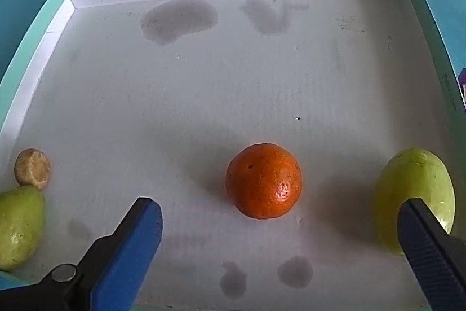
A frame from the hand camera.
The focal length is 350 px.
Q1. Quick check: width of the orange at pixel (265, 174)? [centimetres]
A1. 3.5 centimetres

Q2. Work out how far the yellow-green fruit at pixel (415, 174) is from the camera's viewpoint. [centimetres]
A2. 14.1 centimetres

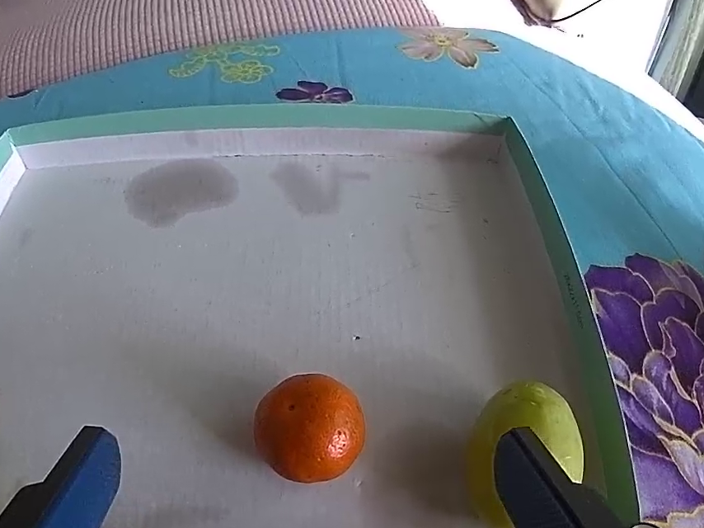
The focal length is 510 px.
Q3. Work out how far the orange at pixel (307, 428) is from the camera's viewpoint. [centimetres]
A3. 14.8 centimetres

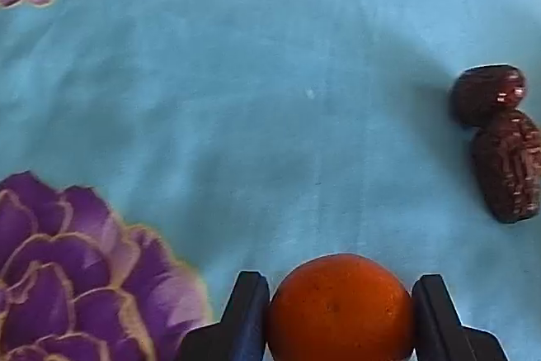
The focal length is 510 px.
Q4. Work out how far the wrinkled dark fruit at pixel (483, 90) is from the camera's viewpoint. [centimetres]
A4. 24.9 centimetres

